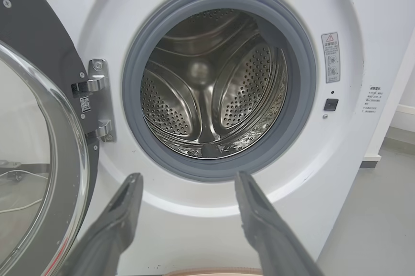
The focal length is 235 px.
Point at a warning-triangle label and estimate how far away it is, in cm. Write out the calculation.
Pixel: (331, 57)
Edge pixels: (329, 33), (334, 81)
Apparent span = √((334 - 329)² + (81 - 33)²) = 48 px
Real span ≈ 8.1 cm
Depth = focal length · real span / apparent span = 235 · 8.1 / 48 = 39.7 cm
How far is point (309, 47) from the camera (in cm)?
38.0
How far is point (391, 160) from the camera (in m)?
1.32
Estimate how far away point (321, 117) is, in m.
0.45
